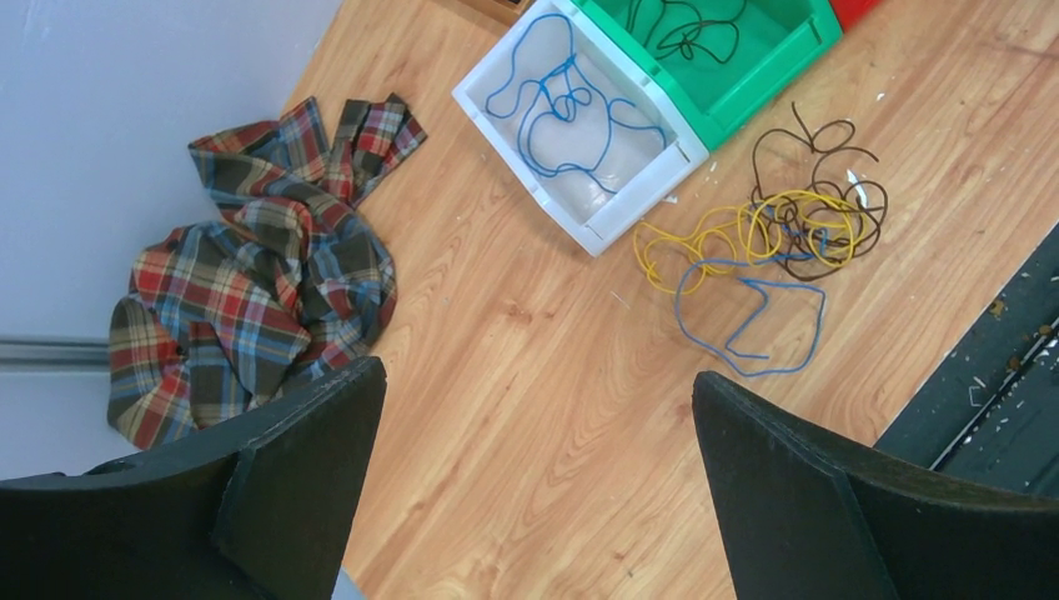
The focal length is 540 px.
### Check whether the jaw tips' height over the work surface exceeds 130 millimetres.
Yes

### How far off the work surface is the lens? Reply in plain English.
It's 445 millimetres up.

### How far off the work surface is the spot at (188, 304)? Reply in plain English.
It's 71 millimetres up.

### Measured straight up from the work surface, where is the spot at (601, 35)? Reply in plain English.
Its height is 79 millimetres.

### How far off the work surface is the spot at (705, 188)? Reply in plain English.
It's 0 millimetres up.

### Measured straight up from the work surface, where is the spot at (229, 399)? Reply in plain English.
Its height is 50 millimetres.

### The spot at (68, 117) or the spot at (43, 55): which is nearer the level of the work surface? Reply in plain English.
The spot at (68, 117) is lower.

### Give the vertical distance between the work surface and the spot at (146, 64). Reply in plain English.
It's 147 millimetres up.

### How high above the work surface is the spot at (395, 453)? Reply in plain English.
It's 0 millimetres up.

